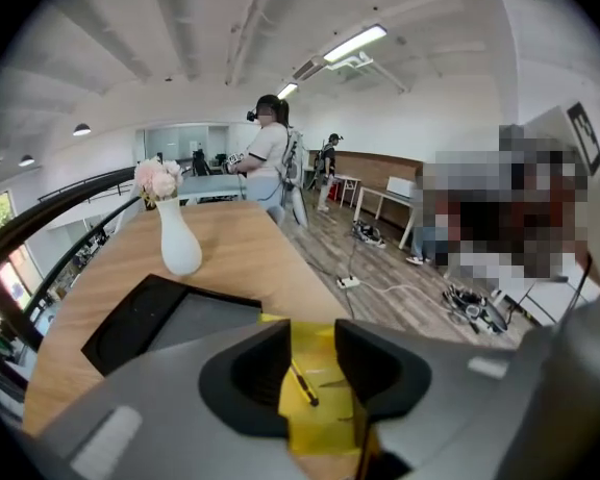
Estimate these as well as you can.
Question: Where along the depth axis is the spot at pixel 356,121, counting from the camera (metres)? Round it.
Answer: 3.32

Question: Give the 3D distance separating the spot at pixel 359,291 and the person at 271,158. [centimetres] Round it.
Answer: 143

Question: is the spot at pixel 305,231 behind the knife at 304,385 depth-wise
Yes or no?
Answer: Yes

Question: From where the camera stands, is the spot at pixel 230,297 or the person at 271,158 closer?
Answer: spot at pixel 230,297

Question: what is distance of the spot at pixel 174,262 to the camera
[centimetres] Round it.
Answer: 35

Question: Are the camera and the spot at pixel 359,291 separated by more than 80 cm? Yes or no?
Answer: Yes

